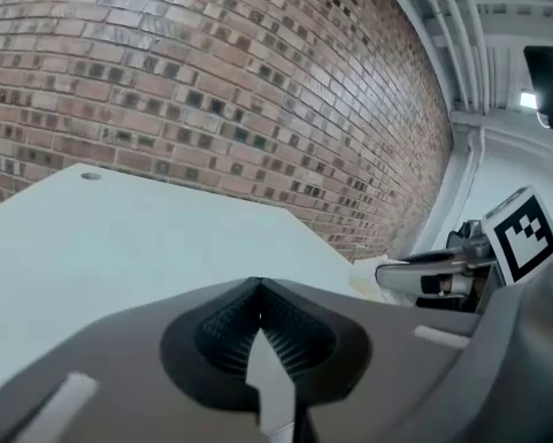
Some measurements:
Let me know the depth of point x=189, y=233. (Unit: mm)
322 mm.

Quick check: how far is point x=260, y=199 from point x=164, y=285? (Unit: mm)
545 mm.

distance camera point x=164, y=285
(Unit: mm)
196 mm.

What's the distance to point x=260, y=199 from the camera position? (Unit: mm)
706 mm.

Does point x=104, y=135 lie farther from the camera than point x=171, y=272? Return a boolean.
True

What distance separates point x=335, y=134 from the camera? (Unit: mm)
729 mm.

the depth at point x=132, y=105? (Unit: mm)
330 mm.

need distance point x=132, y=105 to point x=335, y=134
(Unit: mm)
809 mm.

